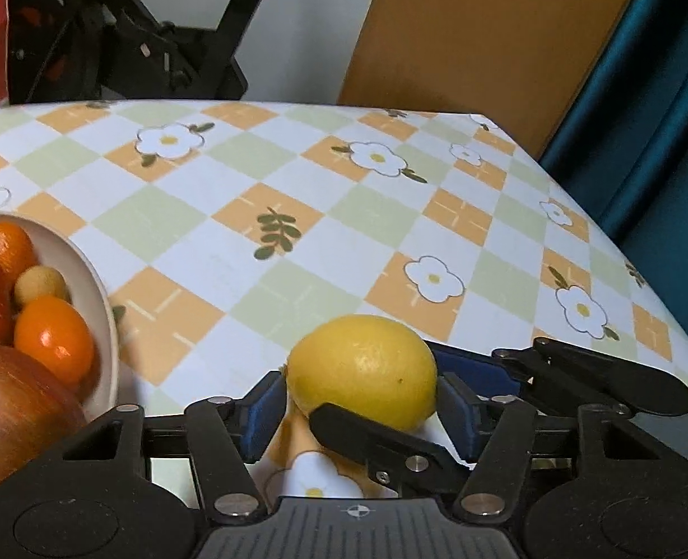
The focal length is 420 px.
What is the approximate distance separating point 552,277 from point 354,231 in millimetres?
171

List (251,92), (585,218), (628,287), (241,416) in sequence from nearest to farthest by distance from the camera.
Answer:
(241,416), (628,287), (585,218), (251,92)

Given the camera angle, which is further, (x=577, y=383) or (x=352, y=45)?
(x=352, y=45)

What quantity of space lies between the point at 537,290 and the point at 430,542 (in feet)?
0.934

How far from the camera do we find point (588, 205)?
22.17 inches

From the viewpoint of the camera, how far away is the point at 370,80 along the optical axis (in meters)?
0.530

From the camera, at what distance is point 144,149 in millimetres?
283

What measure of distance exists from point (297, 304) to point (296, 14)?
1031 mm

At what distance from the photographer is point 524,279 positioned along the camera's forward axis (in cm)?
30.3

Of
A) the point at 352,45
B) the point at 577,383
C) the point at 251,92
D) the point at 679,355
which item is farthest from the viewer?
the point at 251,92

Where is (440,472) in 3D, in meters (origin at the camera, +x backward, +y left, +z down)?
(-0.110, -0.027, 0.056)

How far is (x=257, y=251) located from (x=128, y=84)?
92.5cm

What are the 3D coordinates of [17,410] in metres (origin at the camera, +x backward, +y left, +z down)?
(-0.090, 0.095, 0.038)

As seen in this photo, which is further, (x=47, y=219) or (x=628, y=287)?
(x=628, y=287)

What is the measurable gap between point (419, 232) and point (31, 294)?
0.251 meters

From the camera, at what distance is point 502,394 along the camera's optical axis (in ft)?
0.554

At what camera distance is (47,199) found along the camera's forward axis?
222 mm

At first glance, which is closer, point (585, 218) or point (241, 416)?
point (241, 416)

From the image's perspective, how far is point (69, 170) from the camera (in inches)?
9.66

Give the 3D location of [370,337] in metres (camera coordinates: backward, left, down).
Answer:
(-0.159, -0.010, 0.022)

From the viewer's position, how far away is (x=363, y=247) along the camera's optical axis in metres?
0.274

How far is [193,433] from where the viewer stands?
0.083m
